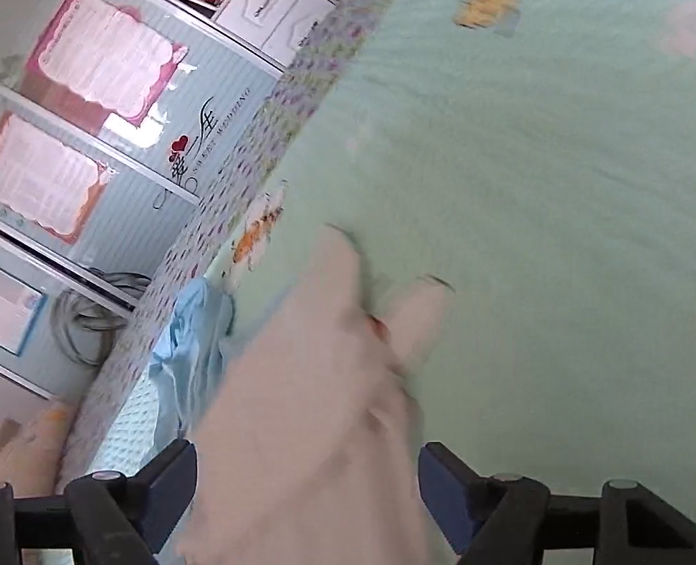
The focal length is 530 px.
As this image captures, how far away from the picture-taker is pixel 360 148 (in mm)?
437

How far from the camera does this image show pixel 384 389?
22.7 cm

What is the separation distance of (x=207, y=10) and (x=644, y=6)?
2266mm

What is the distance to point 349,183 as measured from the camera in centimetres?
41.3

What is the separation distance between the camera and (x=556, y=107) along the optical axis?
22.5cm

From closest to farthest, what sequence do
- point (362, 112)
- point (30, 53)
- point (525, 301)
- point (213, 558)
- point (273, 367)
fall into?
point (525, 301)
point (213, 558)
point (273, 367)
point (362, 112)
point (30, 53)

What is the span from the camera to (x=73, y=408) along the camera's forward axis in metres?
1.714

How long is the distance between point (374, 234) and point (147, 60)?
2.181 metres

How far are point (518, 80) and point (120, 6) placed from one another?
228.0 centimetres

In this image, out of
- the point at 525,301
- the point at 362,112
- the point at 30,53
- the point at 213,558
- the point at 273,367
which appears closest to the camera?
the point at 525,301

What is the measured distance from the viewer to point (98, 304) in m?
2.434

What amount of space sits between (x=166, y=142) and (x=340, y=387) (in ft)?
7.354

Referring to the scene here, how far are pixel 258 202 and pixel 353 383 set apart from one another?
49.9cm

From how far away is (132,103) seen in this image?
2.124 m

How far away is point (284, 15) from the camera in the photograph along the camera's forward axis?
2.114 meters

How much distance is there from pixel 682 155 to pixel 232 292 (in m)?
0.481

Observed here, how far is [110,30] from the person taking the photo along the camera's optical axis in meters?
1.970

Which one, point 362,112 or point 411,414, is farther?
point 362,112

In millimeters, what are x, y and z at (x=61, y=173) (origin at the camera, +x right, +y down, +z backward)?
(-1325, -538, -2174)

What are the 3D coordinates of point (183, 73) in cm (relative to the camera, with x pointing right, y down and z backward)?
(-70.8, -94.0, -212.8)

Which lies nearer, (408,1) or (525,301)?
(525,301)

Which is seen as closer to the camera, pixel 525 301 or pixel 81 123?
pixel 525 301

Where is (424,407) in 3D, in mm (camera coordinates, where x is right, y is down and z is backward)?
(30, 49, -203)
